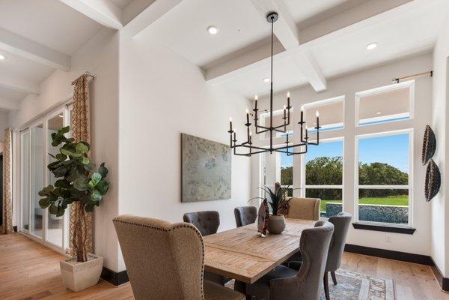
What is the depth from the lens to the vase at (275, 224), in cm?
262.3
